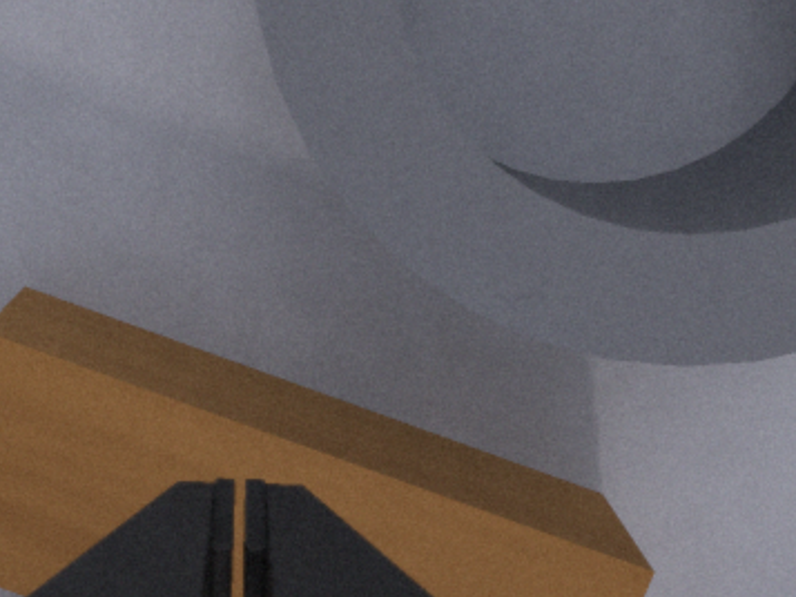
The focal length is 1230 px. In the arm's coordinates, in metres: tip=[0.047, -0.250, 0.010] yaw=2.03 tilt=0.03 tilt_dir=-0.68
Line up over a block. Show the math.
Block: at (181, 410)
Where the gripper would land: (256, 324)
Gap right in the image ≈ -0.010 m
Gap up in the image ≈ -0.006 m
Image right, in the arm's axes = (cos(yaw), sin(yaw)) = (cos(2.03), sin(2.03)) = (-0.443, 0.896)
Image up, in the arm's axes = (-sin(yaw), cos(yaw)) = (-0.896, -0.443)
Move = gap right × image right + gap up × image up = -0.010 × (-0.443, 0.896) + (-0.006) × (-0.896, -0.443) = (0.010, -0.006) m
New position = tip + move = (0.047, -0.250) + (0.010, -0.006) = (0.057, -0.256) m
Distance to move = √(0.010² + (-0.006)²) = 0.012 m
Already lined up (within 0.02 m)? 0.012 < 0.02, so yes
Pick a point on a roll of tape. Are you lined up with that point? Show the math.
Roll of tape: at (707, 228)
Where the gripper would land: (256, 324)
Gap right in the image ≈ 0.058 m
Gap up in the image ≈ 0.026 m
Image right, in the arm's axes = (cos(yaw), sin(yaw)) = (cos(2.03), sin(2.03)) = (-0.443, 0.896)
Image up, in the arm's axes = (-sin(yaw), cos(yaw)) = (-0.896, -0.443)
Move = gap right × image right + gap up × image up = 0.058 × (-0.443, 0.896) + 0.026 × (-0.896, -0.443) = (-0.049, 0.040) m
New position = tip + move = (0.047, -0.250) + (-0.049, 0.040) = (-0.002, -0.210) m
Distance to move = √((-0.049)² + 0.040²) = 0.063 m
Lined up (within 0.02 m)? 0.063 ≥ 0.02, so no
